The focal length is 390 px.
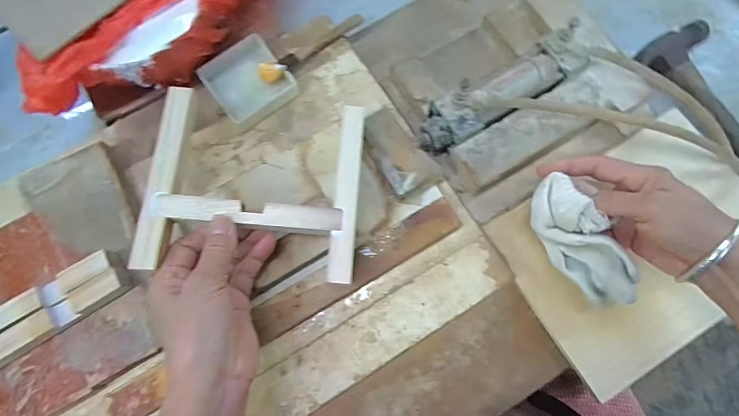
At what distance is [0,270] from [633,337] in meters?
0.551

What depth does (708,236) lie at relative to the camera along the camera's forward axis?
269 millimetres

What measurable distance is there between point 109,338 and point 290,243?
16.4 centimetres

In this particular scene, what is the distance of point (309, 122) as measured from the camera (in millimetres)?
382

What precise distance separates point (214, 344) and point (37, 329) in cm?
18.0

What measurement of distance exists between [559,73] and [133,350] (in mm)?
434

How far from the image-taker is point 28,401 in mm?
308

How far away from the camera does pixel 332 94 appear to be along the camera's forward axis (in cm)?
39.2

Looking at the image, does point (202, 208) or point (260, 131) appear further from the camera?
point (260, 131)

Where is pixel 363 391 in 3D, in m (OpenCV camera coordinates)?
(-0.005, 0.160, 0.341)

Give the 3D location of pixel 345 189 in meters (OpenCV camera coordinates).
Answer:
(-0.019, -0.014, 0.310)

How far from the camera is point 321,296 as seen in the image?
1.061ft

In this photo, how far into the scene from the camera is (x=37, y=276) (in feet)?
1.110

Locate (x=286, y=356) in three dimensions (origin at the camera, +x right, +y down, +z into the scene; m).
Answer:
(-0.069, 0.124, 0.327)

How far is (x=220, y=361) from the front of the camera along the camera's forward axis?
0.797 feet

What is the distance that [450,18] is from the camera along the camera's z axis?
43.6cm

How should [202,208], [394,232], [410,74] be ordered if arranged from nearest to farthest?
1. [202,208]
2. [394,232]
3. [410,74]

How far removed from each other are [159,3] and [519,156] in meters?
0.352

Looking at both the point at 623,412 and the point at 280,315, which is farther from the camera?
the point at 623,412

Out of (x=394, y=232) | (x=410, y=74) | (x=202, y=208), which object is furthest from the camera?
(x=410, y=74)

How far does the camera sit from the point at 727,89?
414 millimetres

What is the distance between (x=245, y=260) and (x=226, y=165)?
10.7 cm

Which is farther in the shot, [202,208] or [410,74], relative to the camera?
[410,74]
